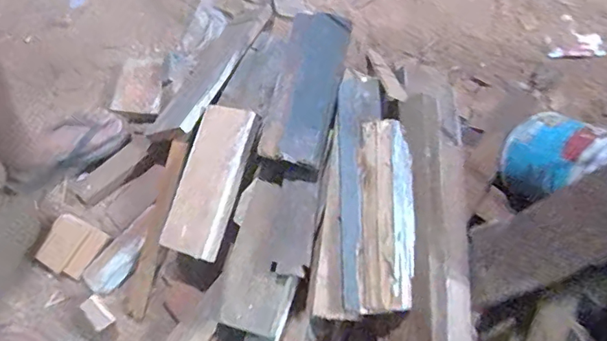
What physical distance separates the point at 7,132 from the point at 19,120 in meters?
0.039

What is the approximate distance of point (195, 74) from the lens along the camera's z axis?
1127mm

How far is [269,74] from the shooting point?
1.015 m

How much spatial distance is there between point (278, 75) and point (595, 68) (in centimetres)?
75.9

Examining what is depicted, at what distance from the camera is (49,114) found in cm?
114.6

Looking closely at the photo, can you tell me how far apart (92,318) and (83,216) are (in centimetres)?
22.1

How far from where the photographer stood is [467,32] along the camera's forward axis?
125.0cm

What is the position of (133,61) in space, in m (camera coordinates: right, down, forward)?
(-0.397, -0.256, 1.177)

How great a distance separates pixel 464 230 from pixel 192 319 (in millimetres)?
572

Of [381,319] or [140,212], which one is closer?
[381,319]

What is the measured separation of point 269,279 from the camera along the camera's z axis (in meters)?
0.894

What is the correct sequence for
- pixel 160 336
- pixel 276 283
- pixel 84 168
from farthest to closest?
pixel 84 168 → pixel 160 336 → pixel 276 283

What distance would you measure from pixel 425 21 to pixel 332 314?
0.746m

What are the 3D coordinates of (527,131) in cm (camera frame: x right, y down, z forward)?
(43.3, -7.5, 99.4)

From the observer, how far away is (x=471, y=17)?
1303 millimetres

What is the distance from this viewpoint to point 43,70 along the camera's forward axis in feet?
3.899

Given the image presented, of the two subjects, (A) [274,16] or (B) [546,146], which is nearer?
(B) [546,146]

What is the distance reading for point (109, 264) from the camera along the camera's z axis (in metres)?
1.025

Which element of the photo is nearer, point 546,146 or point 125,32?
point 546,146

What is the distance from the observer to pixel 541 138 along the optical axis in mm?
972

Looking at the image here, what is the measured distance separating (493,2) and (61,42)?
108.7 centimetres

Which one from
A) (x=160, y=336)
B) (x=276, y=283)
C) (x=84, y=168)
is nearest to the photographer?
(x=276, y=283)

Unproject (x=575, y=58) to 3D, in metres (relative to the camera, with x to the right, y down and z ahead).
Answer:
(0.640, -0.264, 1.209)
